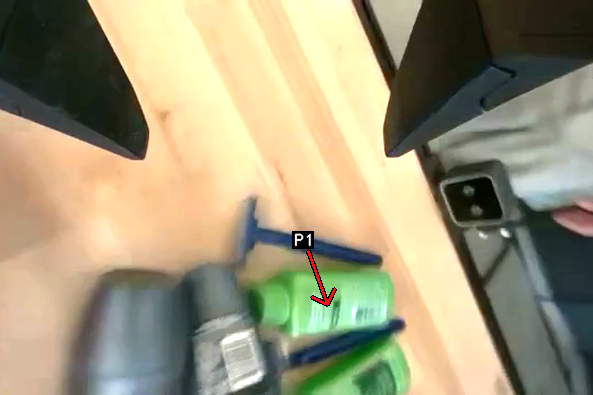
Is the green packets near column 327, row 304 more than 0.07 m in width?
No.
